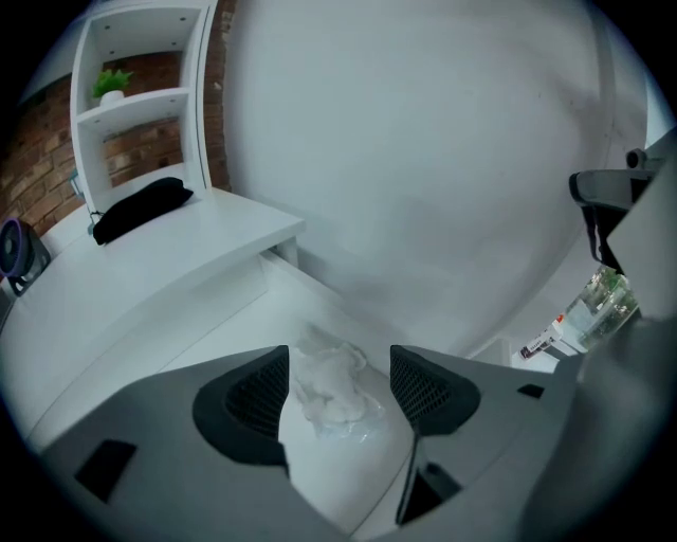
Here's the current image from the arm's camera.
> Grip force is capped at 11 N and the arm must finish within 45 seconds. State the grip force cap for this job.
11 N
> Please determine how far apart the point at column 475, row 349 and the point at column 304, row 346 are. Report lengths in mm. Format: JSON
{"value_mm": 434}
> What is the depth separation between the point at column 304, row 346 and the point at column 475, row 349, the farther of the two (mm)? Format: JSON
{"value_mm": 131}
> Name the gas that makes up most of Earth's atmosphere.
Nitrogen
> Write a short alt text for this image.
Wrist-camera view of a gripper reaching toward a crumpled pale item.
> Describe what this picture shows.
A two-fingered gripper is held over a crumpled, whitish item on a white surface, beside white furniture and a plain pale wall.
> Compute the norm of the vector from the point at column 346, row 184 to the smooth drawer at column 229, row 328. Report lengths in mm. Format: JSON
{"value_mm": 338}
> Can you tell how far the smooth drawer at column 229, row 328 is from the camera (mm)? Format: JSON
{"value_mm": 185}
